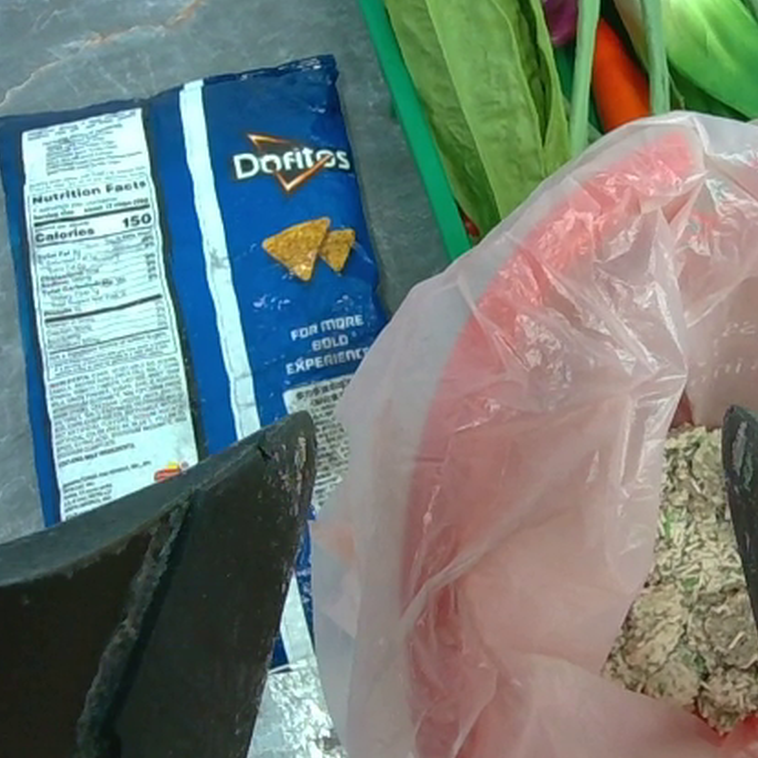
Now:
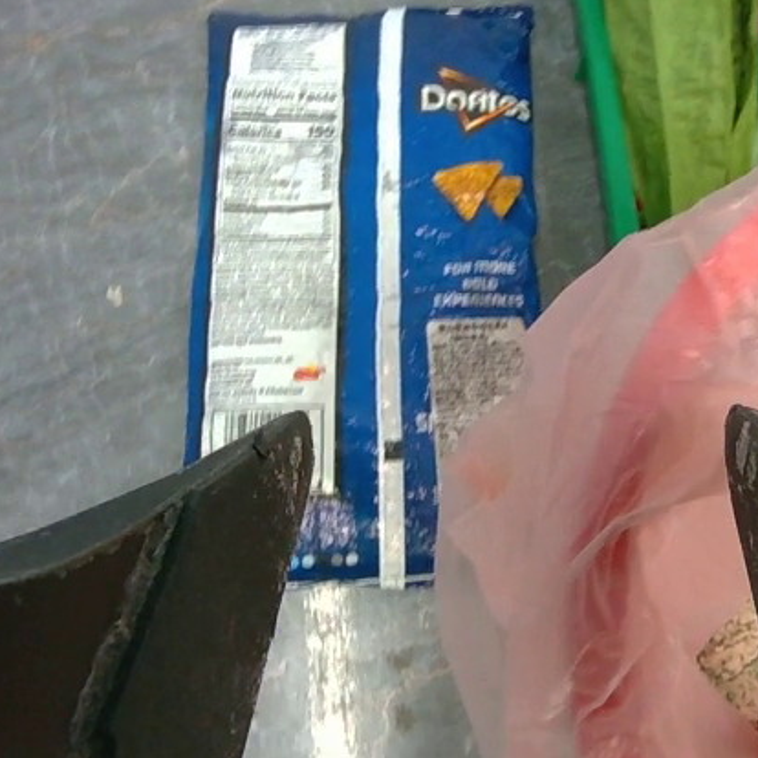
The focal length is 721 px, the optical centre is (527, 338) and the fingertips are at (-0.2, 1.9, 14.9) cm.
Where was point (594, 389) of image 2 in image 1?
[394, 452]
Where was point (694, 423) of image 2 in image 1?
[497, 466]
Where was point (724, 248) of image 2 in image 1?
[495, 285]
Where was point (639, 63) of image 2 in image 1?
[442, 94]
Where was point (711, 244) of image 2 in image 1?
[483, 284]
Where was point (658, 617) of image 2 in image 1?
[497, 663]
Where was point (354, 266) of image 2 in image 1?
[197, 352]
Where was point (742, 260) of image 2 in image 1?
[516, 294]
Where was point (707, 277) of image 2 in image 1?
[484, 318]
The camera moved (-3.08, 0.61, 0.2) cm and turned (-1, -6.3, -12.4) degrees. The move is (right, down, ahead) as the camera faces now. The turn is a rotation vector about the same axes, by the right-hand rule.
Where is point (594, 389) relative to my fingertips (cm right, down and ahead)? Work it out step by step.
Match in image 1: (394, 452)
Lens distortion: small
Corrected for the turn = (394, 452) rotated by (1, 6.3, 12.4) degrees = (455, 415)
Shift in x = 455 - 594 = -139 px
Pixels from centre = 455 - 527 = -72 px
Depth = (focal length * move right - pixels from centre * move ahead) / shift = (721 * (-3.08) - (-72) * 0.2) / (-139) = (-2220.68 - (-14.4)) / (-139) = -2206.28 / (-139) = 15.9 cm
Right of the camera = (x - centre x) * depth / focal length = (594 - 527) * 15.9 / 721 = 1.5 cm
Down from the camera = (y - centre y) * depth / focal length = (389 - 338) * 15.9 / 721 = 1.1 cm
Offset = (right, down, depth) - fingertips = (1.5, 1.1, 15.9) - (-0.2, 1.9, 14.9) = (1.7, -0.8, 1.0) cm
If I closed now, would that point be between the fingertips? maybe
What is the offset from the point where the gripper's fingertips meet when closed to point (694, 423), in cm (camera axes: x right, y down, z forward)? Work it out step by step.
Match in image 1: (497, 466)
Lens distortion: small
Corrected for the turn = (497, 466) rotated by (1, 6.3, 12.4) degrees = (550, 452)
Shift in x = 550 - 694 = -144 px
Pixels from centre = 550 - 527 = 23 px
Depth = (focal length * move right - pixels from centre * move ahead) / shift = (721 * (-3.08) - 23 * 0.2) / (-144) = (-2220.68 - 4.6) / (-144) = -2225.28 / (-144) = 15.5 cm
Right of the camera = (x - centre x) * depth / focal length = (694 - 527) * 15.5 / 721 = 3.6 cm
Down from the camera = (y - centre y) * depth / focal length = (423 - 338) * 15.5 / 721 = 1.8 cm
Offset = (right, down, depth) - fingertips = (3.6, 1.8, 15.5) - (-0.2, 1.9, 14.9) = (3.8, -0.1, 0.6) cm
If I closed now, would that point be between the fingertips? maybe
